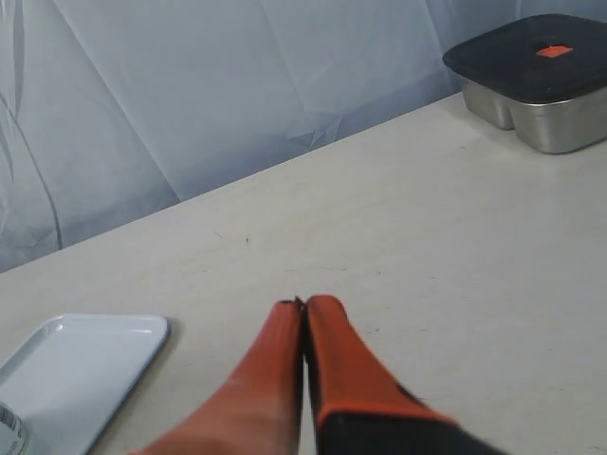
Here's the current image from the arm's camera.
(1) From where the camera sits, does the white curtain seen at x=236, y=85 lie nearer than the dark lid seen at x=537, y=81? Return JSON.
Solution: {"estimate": false}
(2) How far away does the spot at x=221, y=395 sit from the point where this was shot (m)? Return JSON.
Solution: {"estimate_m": 0.076}
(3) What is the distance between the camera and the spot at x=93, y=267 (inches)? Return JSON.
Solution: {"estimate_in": 24.8}
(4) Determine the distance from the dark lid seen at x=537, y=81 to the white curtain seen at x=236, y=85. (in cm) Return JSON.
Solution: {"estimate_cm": 40.5}
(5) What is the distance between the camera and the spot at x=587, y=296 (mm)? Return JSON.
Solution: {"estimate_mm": 324}
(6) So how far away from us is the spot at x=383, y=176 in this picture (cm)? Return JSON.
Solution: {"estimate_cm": 55.8}
